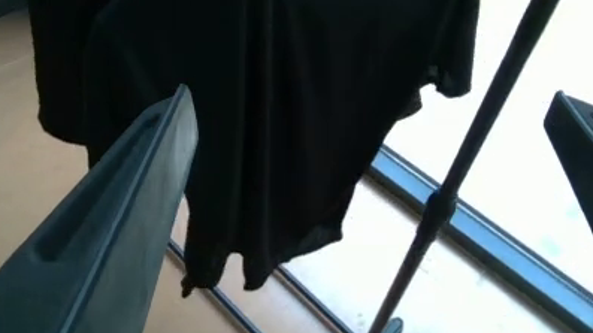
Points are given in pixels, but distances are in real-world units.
Question: how far away is the point at <235, 274> from the point at <499, 330>
Answer: approx. 0.71 m

Question: how far away is the point at <544, 274> from the point at <356, 277>
Answer: approx. 0.53 m

Question: how far away is the point at <380, 284> from the point at <578, 281>
Answer: approx. 0.55 m

Question: Is the point at <356, 277> at less than 3 m from the camera? Return a boolean.
Answer: true

Question: i need the depth for the point at <544, 274>
Answer: approx. 1.31 m

